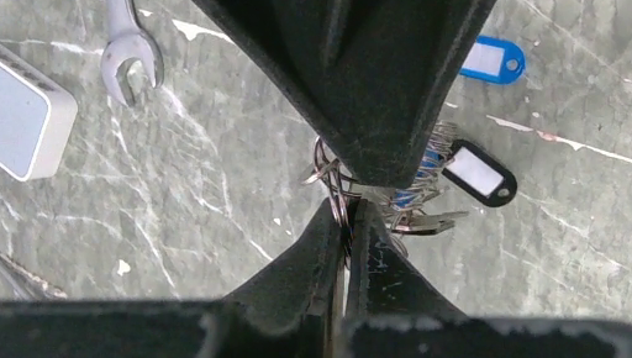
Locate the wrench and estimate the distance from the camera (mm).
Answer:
[120,22], 370 mm

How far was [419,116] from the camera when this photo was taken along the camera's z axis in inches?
4.11

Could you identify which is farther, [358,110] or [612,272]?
[612,272]

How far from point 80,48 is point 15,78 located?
0.162 ft

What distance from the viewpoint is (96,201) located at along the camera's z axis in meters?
0.409

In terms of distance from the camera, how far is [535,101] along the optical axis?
0.262 m

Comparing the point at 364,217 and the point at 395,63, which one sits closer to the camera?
the point at 395,63

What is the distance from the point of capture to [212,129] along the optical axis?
354 millimetres

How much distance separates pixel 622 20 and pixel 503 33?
57 millimetres

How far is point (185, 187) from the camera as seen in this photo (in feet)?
1.215

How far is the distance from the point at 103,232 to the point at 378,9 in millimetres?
368

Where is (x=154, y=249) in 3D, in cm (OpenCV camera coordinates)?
(-11.1, 4.9, 39.0)

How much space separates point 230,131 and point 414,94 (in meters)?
0.259

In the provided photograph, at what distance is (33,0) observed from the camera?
0.411 meters

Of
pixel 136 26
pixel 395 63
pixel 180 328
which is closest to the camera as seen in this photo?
pixel 180 328

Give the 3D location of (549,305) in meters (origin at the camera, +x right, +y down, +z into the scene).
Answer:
(0.124, 0.067, 0.273)

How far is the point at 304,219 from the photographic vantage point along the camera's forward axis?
332 mm

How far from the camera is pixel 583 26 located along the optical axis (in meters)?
0.246
